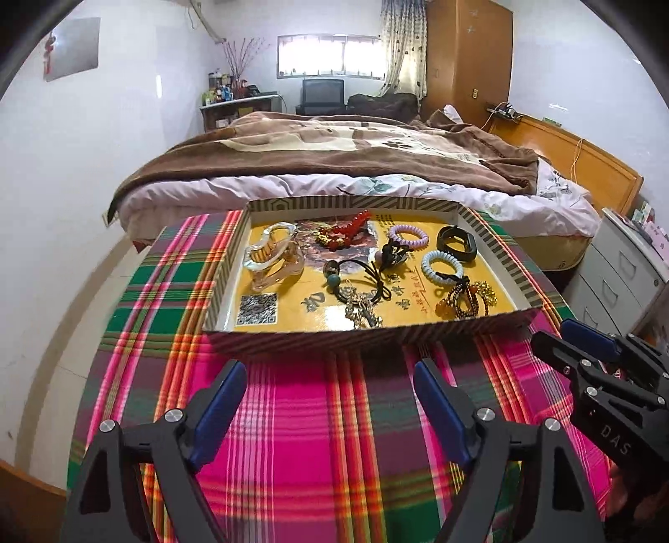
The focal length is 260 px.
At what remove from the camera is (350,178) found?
65.2 centimetres

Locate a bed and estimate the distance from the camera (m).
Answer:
[356,159], 0.792 m

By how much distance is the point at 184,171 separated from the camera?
616 millimetres

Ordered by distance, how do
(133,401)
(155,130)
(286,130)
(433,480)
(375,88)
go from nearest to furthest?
(433,480), (133,401), (286,130), (155,130), (375,88)

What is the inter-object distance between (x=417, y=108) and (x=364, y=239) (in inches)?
101.84

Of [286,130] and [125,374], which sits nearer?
[125,374]

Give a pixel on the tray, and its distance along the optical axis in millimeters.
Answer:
(360, 336), 188 millimeters

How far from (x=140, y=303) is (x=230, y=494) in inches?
9.05

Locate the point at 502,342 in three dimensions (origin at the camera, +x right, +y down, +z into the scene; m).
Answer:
(0.169, 0.068, 0.211)

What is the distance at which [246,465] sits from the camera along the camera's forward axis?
0.423ft

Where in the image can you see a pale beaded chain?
(363, 314)

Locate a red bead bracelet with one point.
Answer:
[347,230]

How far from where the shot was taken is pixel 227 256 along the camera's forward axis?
250 mm

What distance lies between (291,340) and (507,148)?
5.207 ft

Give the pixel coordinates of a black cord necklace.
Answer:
(363, 276)

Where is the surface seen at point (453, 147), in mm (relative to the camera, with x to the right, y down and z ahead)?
(681, -729, 1257)

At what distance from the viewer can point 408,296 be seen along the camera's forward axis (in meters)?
0.252

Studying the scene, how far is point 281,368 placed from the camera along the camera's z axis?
19.1 centimetres

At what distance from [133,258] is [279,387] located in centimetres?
147.0

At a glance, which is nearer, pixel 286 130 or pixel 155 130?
pixel 286 130

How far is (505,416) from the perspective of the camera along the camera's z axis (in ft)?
0.501

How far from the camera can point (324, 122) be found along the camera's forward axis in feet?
4.732

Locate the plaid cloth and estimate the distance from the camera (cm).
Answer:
(335, 439), 14.9 cm
